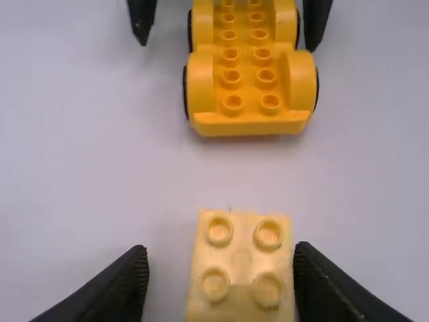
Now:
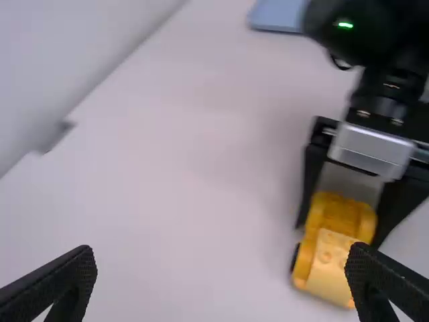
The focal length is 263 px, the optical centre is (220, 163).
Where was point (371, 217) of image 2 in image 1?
moved
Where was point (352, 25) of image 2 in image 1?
moved
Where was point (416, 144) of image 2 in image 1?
moved
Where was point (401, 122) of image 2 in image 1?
moved
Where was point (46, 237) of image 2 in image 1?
out of view
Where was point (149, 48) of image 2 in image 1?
out of view
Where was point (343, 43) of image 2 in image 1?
moved
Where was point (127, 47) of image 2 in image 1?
out of view
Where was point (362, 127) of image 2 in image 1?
moved
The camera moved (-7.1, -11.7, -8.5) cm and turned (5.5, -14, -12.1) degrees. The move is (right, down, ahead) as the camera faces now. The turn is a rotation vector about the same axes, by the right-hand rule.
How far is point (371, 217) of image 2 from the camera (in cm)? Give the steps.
Same point in image 1: it moved, so can't triangulate
Estimated depth ≈ 22.6 cm
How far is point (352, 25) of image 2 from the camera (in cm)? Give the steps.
Same point in image 1: it moved, so can't triangulate
Estimated depth ≈ 15.7 cm
